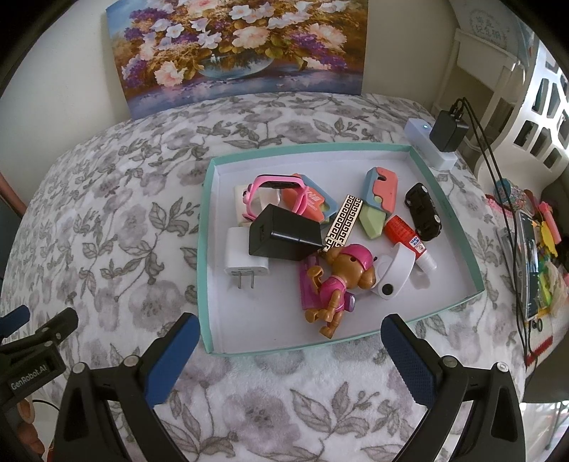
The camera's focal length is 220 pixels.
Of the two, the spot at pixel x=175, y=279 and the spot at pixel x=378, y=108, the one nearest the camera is the spot at pixel x=175, y=279.
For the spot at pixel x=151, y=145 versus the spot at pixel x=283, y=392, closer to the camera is the spot at pixel x=283, y=392.
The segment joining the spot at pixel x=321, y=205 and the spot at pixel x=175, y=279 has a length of 17.7 cm.
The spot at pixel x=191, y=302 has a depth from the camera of 20.3 cm.
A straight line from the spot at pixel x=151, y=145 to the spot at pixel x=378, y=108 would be 47.1 cm long.
